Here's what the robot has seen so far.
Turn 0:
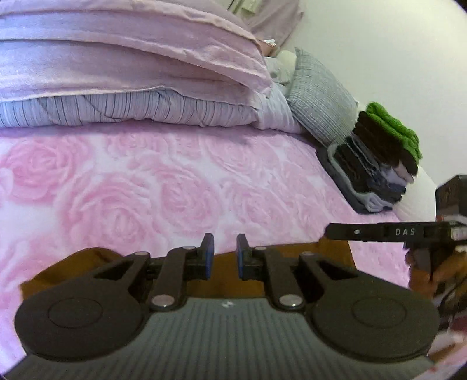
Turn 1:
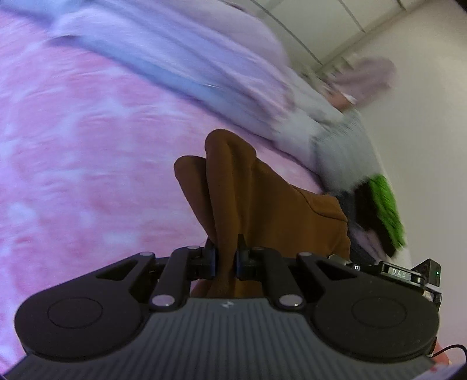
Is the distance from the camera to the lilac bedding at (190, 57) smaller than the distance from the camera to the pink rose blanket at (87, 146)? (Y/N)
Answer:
N.
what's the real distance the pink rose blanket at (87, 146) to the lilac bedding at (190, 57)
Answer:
Roughly 35.8cm.
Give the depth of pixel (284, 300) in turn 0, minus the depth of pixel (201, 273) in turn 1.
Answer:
-4.1cm.
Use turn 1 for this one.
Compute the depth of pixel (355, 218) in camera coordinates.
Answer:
Roughly 66.0cm.
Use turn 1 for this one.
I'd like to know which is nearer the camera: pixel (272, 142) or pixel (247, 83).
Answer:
Pixel (247, 83).
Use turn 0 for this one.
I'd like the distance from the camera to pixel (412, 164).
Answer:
Roughly 51.2cm.
